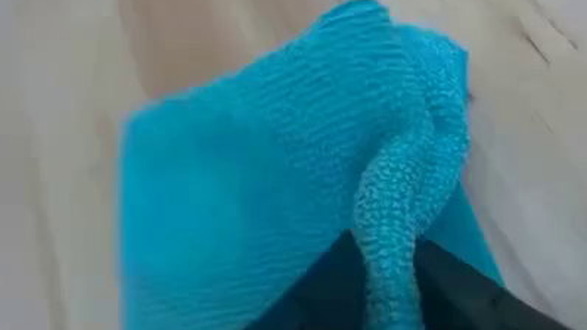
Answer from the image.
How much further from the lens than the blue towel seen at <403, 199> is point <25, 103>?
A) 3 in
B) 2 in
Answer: A
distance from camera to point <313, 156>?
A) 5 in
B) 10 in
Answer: A
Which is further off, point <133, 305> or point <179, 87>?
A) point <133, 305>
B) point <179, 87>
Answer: B
